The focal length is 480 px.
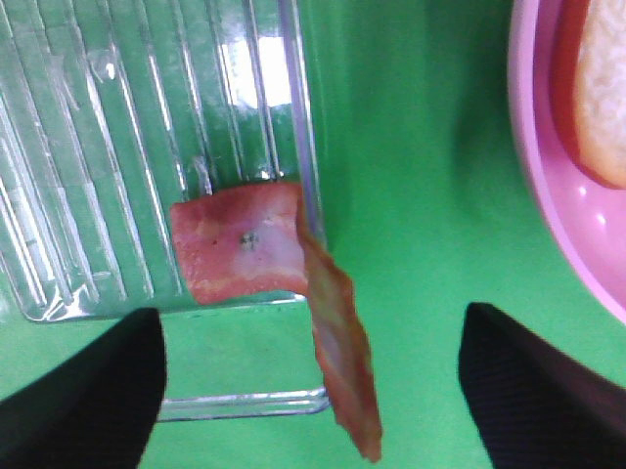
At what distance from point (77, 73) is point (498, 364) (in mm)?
148

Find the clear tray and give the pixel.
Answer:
[298, 117]

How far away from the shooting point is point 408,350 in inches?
7.53

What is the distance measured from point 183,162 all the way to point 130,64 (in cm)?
3.5

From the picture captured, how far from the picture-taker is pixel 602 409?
0.07 m

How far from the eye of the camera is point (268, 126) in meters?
0.16

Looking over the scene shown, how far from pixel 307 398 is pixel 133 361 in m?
0.12

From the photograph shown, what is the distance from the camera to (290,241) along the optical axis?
0.17 metres

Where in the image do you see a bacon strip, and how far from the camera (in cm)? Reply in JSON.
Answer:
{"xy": [245, 245], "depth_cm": 17.3}

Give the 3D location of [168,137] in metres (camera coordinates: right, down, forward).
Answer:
(-0.048, -0.026, 0.164)

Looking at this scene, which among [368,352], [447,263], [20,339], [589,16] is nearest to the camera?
[368,352]

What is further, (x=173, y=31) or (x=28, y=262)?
(x=28, y=262)

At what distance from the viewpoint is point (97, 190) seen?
0.563ft

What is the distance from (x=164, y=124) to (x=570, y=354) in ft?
0.57

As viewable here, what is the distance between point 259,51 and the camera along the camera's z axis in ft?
0.50

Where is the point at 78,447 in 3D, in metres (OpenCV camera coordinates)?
(-0.037, 0.038, 0.078)

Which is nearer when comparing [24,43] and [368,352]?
[368,352]

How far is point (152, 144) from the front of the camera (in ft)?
0.54

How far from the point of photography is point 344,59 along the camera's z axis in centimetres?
15.2
